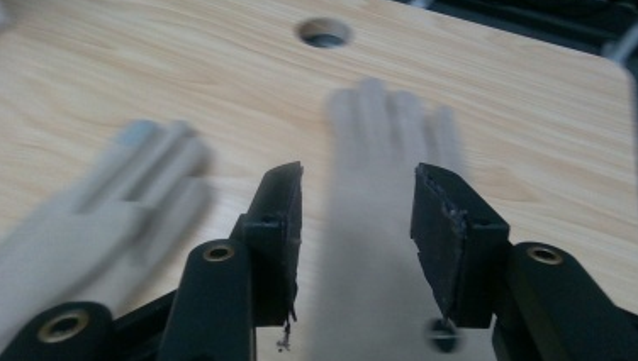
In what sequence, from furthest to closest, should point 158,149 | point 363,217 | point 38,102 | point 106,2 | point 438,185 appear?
1. point 106,2
2. point 38,102
3. point 158,149
4. point 363,217
5. point 438,185

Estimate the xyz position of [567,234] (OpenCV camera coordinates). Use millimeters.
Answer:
(142, 31, 209)

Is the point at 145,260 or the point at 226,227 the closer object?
the point at 145,260

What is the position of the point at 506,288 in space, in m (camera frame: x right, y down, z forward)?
(0.037, 0.021, 0.072)

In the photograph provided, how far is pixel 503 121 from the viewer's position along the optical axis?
26.4 cm

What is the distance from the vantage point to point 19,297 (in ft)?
0.532

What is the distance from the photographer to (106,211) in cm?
17.8

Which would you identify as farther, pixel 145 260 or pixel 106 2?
pixel 106 2

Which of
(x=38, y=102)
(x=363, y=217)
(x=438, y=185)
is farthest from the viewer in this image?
(x=38, y=102)

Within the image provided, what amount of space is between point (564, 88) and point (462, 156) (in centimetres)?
12.8

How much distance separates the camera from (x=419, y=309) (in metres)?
0.165

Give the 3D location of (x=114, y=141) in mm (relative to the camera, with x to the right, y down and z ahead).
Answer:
(-121, -23, 218)

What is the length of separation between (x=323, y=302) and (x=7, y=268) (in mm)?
149

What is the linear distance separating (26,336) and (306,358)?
0.435ft

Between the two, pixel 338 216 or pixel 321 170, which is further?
pixel 321 170

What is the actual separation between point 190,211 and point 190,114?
0.286 ft

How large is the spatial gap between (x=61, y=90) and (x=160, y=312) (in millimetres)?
272

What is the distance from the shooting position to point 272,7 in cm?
34.8

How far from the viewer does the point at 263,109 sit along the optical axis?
0.857 feet

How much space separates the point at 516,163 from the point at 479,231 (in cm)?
19.6

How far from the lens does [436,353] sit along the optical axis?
0.155 metres

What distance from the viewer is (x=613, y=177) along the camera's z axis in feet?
0.776

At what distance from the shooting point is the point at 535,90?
28.8cm
